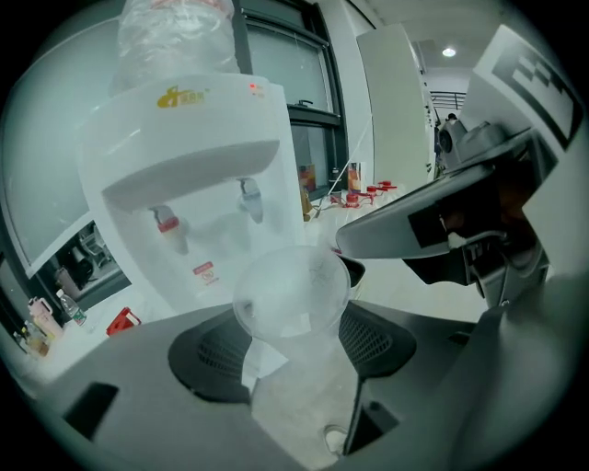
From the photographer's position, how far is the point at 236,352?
2.62 inches

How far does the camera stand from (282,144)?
0.636ft

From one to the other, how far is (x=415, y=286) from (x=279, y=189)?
740 millimetres

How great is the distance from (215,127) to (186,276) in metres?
0.221

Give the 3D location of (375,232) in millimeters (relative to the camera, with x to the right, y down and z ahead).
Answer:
(47, -1, 75)

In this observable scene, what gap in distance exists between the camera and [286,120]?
0.595 feet

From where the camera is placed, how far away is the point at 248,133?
0.155 metres

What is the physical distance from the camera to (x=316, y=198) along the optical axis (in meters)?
1.124

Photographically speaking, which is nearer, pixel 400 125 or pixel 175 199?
pixel 175 199

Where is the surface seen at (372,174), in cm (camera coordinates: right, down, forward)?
(65.8, -50.7, 104.3)

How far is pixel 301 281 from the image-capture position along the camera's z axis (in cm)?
9.8

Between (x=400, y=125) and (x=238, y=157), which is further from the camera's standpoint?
(x=400, y=125)

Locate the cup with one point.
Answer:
(291, 295)

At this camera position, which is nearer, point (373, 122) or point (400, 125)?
point (400, 125)

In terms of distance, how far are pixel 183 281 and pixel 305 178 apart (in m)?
1.426

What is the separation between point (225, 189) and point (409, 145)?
1.231 metres

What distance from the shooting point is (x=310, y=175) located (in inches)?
56.24

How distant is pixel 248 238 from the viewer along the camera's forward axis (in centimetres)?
24.3
